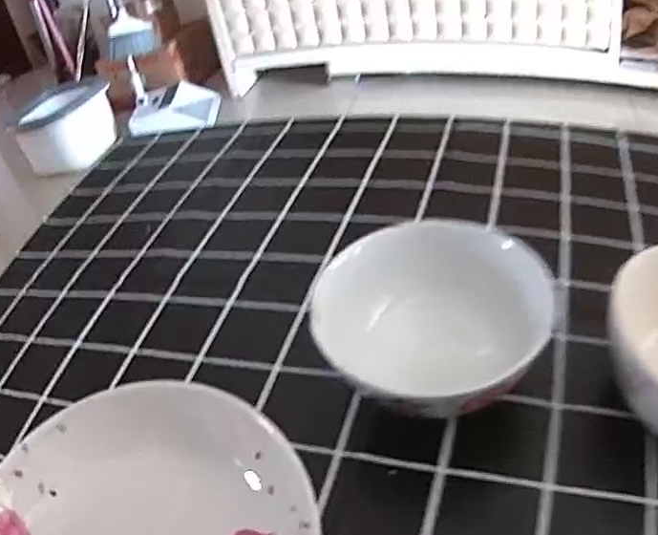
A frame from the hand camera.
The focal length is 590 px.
### Give the depth of point (x=1, y=373) relative to the camera. In cm, please.
approx. 37.0 cm

### what depth is point (x=304, y=4) at
In cm, please.
approx. 156.8 cm

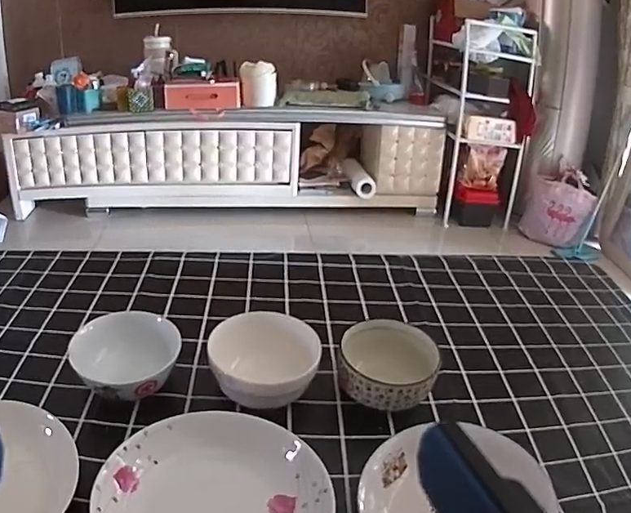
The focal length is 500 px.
### Give the depth of point (x=122, y=15) relative to the camera. In cm, please.
approx. 176.0 cm

### what depth is point (x=285, y=41) at
In cm, please.
approx. 197.4 cm

